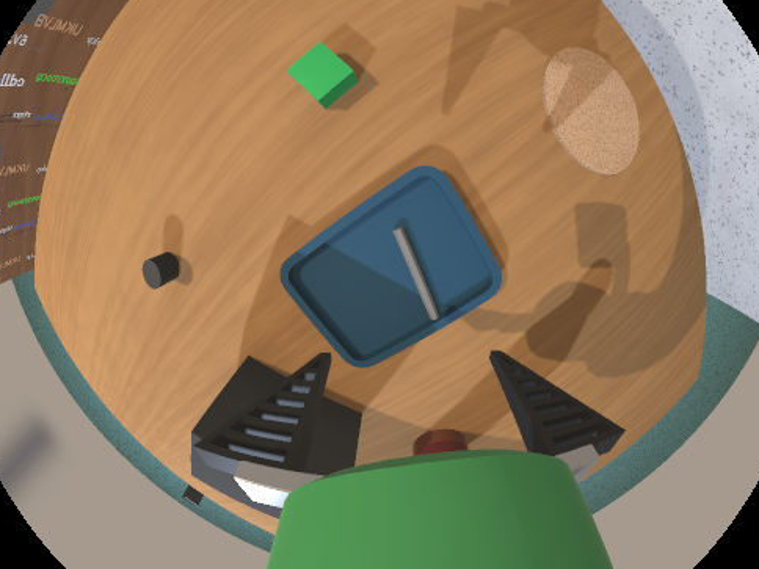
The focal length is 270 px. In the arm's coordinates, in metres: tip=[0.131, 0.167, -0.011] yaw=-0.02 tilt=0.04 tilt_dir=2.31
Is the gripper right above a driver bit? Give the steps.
Driver bit: at (416, 273)
Spot straight below the gripper: (405, 284)
Offset right in the picture ≈ 0.006 m
Offset up in the picture ≈ 0.010 m
Picture right, in the arm's axes = (cos(yaw), sin(yaw)) = (cos(-0.02), sin(-0.02)) = (1.000, -0.020)
Picture up, in the arm's axes = (-sin(yaw), cos(yaw)) = (0.020, 1.000)
Move = offset right * picture right + offset up * picture up = 0.006 * (1.000, -0.020) + 0.010 * (0.020, 1.000) = (0.006, 0.010) m
Target = tip + move = (0.131, 0.167) + (0.006, 0.010) = (0.137, 0.177) m
Length of the move = sqrt(0.006^2 + 0.010^2) = 0.012 m
Lined up (within 0.02 m)? 0.012 < 0.02, so yes
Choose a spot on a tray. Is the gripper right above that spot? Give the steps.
Tray: at (377, 275)
Spot straight below the gripper: (405, 284)
Offset right in the picture ≈ -0.019 m
Offset up in the picture ≈ 0.007 m
Picture right, in the arm's axes = (cos(yaw), sin(yaw)) = (cos(-0.02), sin(-0.02)) = (1.000, -0.020)
Picture up, in the arm's axes = (-sin(yaw), cos(yaw)) = (0.020, 1.000)
Move = offset right * picture right + offset up * picture up = -0.019 * (1.000, -0.020) + 0.007 * (0.020, 1.000) = (-0.019, 0.007) m
Target = tip + move = (0.131, 0.167) + (-0.019, 0.007) = (0.112, 0.174) m
Length of the move = sqrt((-0.019)^2 + 0.007^2) = 0.02025 m
Lined up (within 0.02 m)? 0.02025 >= 0.02, so no
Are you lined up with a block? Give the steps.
Block: at (323, 74)
Spot straight below the gripper: (405, 284)
Offset right in the picture ≈ -0.049 m
Offset up in the picture ≈ 0.132 m
Picture right, in the arm's axes = (cos(yaw), sin(yaw)) = (cos(-0.02), sin(-0.02)) = (1.000, -0.020)
Picture up, in the arm's axes = (-sin(yaw), cos(yaw)) = (0.020, 1.000)
Move = offset right * picture right + offset up * picture up = -0.049 * (1.000, -0.020) + 0.132 * (0.020, 1.000) = (-0.046, 0.133) m
Target = tip + move = (0.131, 0.167) + (-0.046, 0.133) = (0.085, 0.300) m
Length of the move = sqrt((-0.046)^2 + 0.133^2) = 0.141 m
Lined up (within 0.02 m)? 0.141 >= 0.02, so no
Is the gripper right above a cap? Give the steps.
Cap: at (160, 270)
Spot straight below the gripper: (405, 284)
Offset right in the picture ≈ -0.187 m
Offset up in the picture ≈ 0.012 m
Picture right, in the arm's axes = (cos(yaw), sin(yaw)) = (cos(-0.02), sin(-0.02)) = (1.000, -0.020)
Picture up, in the arm's axes = (-sin(yaw), cos(yaw)) = (0.020, 1.000)
Move = offset right * picture right + offset up * picture up = -0.187 * (1.000, -0.020) + 0.012 * (0.020, 1.000) = (-0.187, 0.016) m
Target = tip + move = (0.131, 0.167) + (-0.187, 0.016) = (-0.056, 0.183) m
Length of the move = sqrt((-0.187)^2 + 0.016^2) = 0.188 m
Lined up (within 0.02 m)? 0.188 >= 0.02, so no
